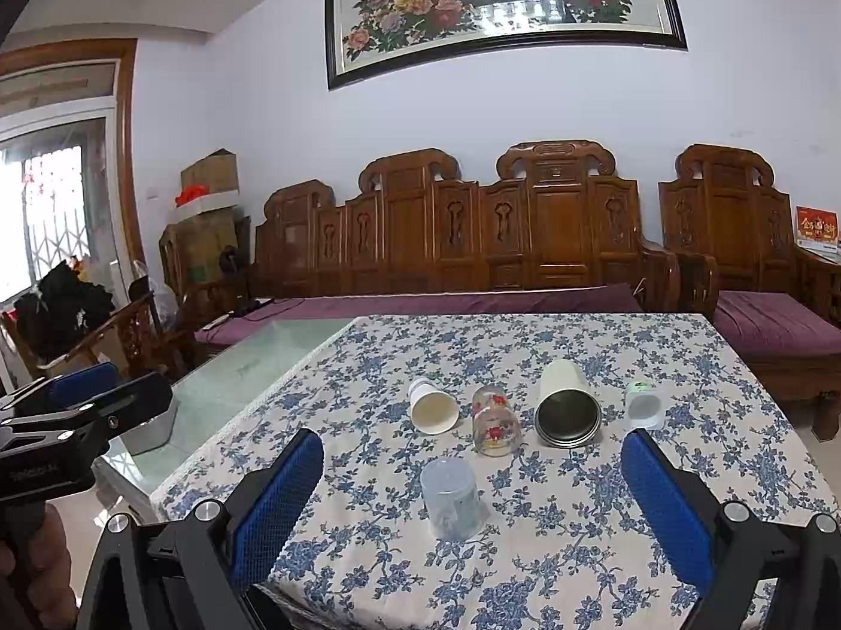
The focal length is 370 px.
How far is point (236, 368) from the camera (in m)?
0.841
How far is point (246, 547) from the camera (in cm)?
6.2
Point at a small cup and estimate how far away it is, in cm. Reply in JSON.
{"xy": [449, 485], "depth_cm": 33.6}
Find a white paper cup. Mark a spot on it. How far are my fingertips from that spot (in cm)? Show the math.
Where the fingertips would meet: at (475, 432), depth: about 12.9 cm
White paper cup: at (432, 412), depth: about 53.5 cm
Forward = object depth - fingertip depth = 53.5 - 12.9 = 40.6 cm
Right of the fingertips: about -5.9 cm
Down from the fingertips: about 8.4 cm
Distance = sqrt(forward^2 + right^2 + down^2) = sqrt(40.6^2 + (-5.9)^2 + 8.4^2) = 41.9 cm
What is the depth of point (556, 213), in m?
1.508
